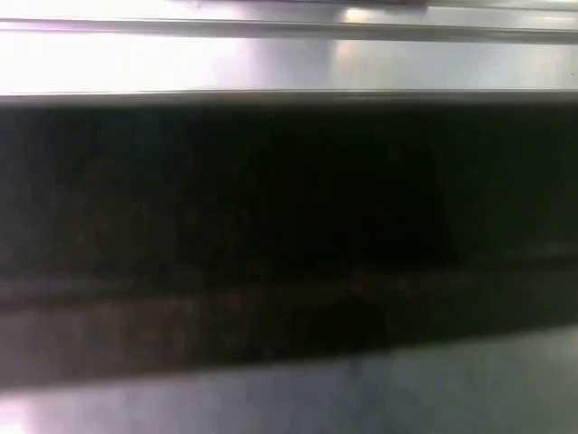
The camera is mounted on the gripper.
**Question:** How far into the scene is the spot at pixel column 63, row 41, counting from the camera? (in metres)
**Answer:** 0.178

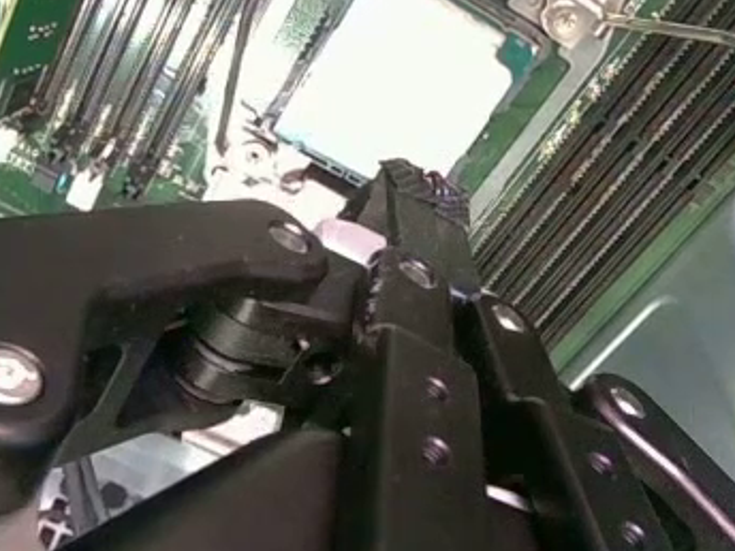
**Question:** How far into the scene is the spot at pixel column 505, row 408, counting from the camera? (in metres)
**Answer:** 0.105

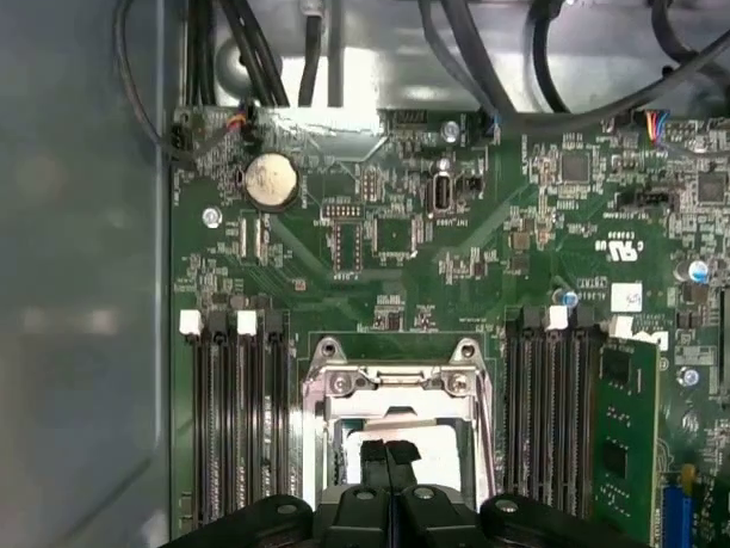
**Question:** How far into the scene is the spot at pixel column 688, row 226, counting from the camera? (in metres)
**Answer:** 0.196

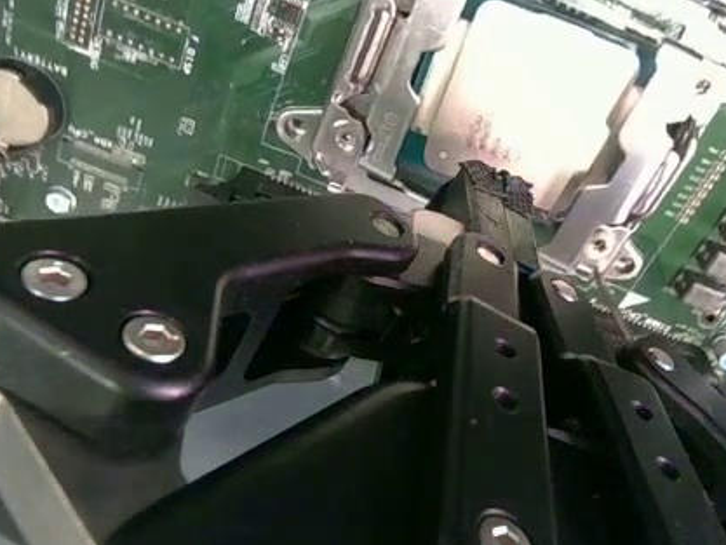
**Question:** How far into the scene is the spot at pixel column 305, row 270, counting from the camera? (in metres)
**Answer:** 0.097

